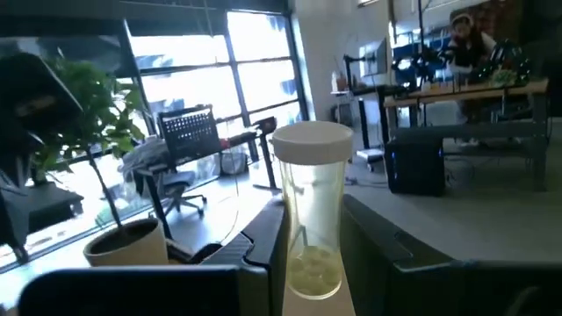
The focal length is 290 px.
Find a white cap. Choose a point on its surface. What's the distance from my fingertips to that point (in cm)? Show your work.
Where the fingertips would meet: at (314, 207), depth ≈ 10.9 cm
White cap: at (311, 143), depth ≈ 7.7 cm
Forward = object depth - fingertip depth = 7.7 - 10.9 = -3.2 cm
Right of the fingertips ≈ -0.4 cm
Down from the fingertips ≈ -2.3 cm
Straight-line distance = √(forward² + right² + down²) = √((-3.2)² + (-0.4)² + (-2.3)²) = 4.0 cm
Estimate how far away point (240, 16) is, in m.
4.533
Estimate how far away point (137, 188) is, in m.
2.874
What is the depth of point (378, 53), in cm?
324.1
